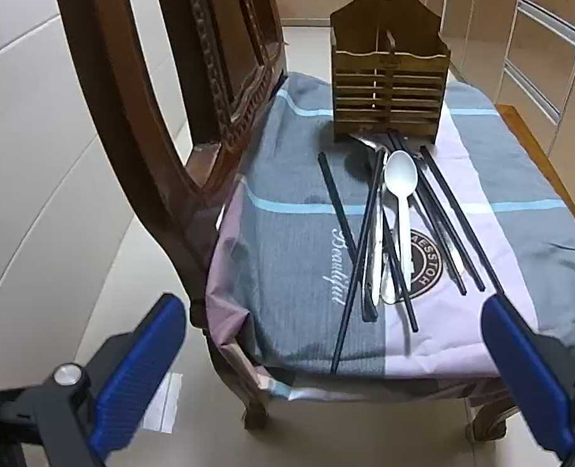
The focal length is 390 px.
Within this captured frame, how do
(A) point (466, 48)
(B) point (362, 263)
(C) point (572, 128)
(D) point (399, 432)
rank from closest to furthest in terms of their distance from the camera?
(B) point (362, 263) < (D) point (399, 432) < (C) point (572, 128) < (A) point (466, 48)

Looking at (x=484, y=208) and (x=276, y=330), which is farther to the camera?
(x=484, y=208)

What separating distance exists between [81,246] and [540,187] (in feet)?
2.763

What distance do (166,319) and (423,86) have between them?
40.0 centimetres

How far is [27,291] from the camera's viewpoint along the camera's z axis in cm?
57.6

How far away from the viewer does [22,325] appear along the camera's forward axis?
0.557 m

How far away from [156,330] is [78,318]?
2.619 feet

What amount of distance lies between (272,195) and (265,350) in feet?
0.591

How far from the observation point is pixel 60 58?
1.950 feet

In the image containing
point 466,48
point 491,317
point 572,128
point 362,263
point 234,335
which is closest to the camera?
point 491,317

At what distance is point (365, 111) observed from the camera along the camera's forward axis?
42.9 centimetres

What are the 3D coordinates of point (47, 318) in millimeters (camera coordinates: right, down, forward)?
(-472, 177, 637)

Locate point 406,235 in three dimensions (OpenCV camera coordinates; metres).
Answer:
(0.106, 0.003, 0.335)

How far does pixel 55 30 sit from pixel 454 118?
28.17 inches

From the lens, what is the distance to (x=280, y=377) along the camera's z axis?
0.891 ft

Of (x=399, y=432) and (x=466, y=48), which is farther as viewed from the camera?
(x=466, y=48)

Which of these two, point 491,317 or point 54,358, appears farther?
point 54,358

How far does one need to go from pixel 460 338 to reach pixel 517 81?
116.1 centimetres

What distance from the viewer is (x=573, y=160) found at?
74.9 centimetres

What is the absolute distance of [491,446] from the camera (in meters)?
0.553

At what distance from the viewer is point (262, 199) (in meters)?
0.397

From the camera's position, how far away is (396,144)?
0.408 metres

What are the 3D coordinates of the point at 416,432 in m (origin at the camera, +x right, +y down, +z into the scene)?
(0.216, 0.363, 0.594)
